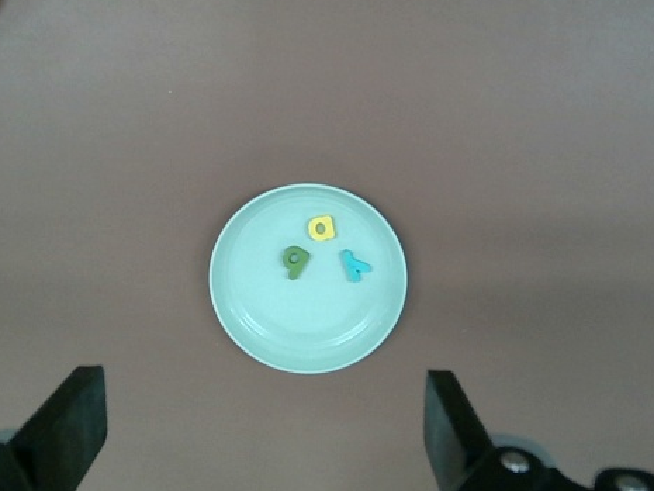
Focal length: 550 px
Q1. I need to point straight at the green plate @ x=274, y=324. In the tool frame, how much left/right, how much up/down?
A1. left 1.8 centimetres, then down 13.5 centimetres

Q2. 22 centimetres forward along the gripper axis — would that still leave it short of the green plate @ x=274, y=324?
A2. yes

